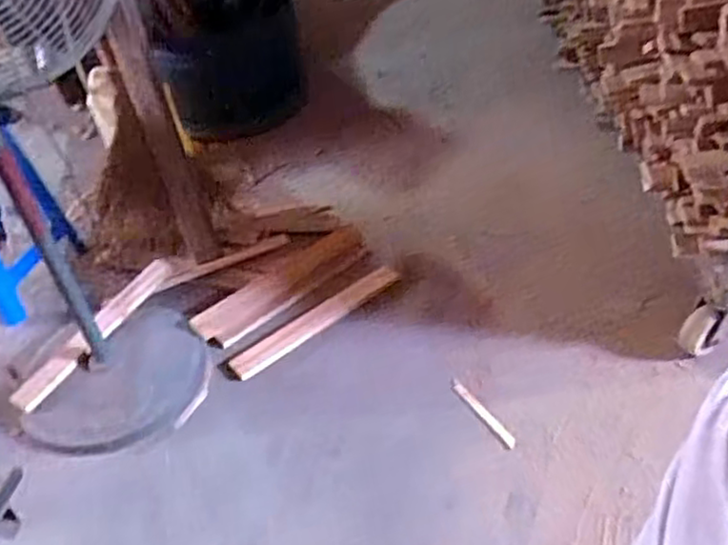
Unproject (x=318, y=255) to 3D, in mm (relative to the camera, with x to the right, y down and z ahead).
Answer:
(-135, -50, 2086)

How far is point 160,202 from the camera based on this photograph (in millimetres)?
2208

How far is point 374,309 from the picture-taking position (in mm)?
1891

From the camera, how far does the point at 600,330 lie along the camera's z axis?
1.719m

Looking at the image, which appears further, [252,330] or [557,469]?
[252,330]

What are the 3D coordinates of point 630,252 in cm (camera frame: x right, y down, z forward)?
(67.3, -4.9, 176.9)

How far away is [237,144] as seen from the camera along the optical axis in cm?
275.8

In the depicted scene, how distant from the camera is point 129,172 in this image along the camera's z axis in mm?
2132

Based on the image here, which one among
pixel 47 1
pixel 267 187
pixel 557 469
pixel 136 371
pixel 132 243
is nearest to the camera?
pixel 47 1

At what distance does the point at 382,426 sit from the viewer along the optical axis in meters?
1.609

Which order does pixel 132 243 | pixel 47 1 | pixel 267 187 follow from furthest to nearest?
pixel 267 187
pixel 132 243
pixel 47 1

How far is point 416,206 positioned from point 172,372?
38.23 inches

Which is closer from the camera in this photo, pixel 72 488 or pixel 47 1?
pixel 47 1

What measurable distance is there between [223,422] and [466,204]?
3.893ft

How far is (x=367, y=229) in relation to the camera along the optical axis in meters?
2.175

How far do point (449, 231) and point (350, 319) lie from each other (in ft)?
1.643

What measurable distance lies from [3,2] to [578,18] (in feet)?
5.131

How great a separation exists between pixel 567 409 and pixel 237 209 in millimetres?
1225

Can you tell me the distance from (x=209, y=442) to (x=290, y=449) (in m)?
0.190

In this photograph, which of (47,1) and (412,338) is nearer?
(47,1)

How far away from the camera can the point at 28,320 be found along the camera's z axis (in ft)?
6.715

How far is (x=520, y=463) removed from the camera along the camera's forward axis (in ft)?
4.875

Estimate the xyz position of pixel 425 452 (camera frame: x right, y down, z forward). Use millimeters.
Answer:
(136, 397, 1547)
